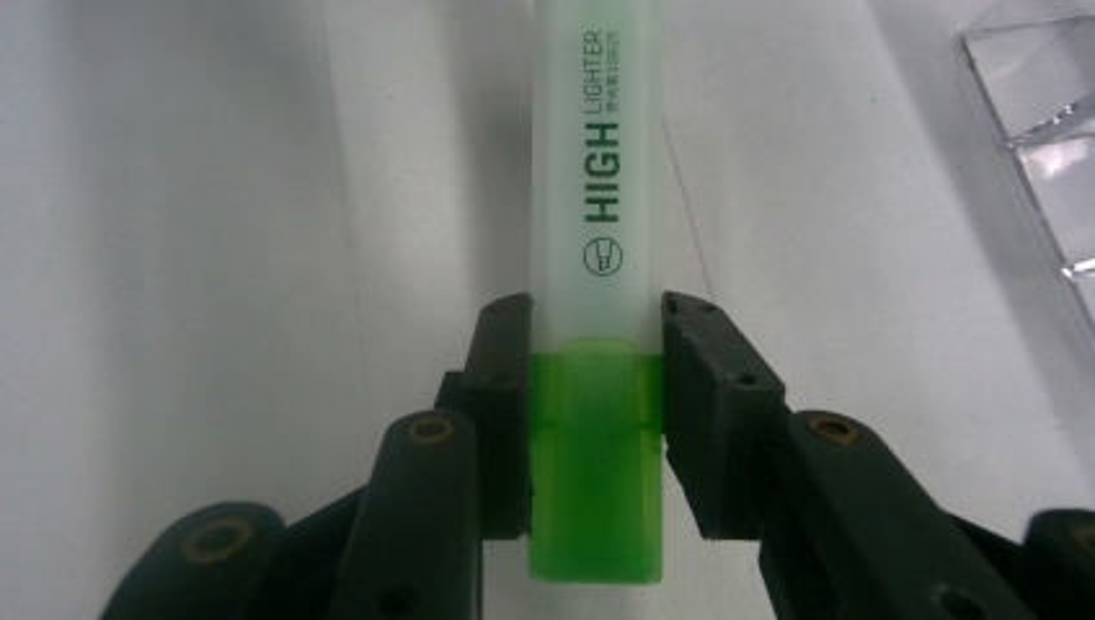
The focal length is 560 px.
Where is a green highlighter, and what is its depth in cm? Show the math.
Pixel: (595, 543)
Opposite edges: (532, 291), (658, 292)
Apparent span = sqrt((658 - 532)^2 + (292 - 291)^2) = 126 px
Physical span: about 1.9 cm
Distance from the camera = focal length * physical span / apparent span = 560 * 1.9 / 126 = 8.4 cm
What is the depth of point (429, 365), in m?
0.138
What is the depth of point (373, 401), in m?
0.134
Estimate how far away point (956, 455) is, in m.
0.146
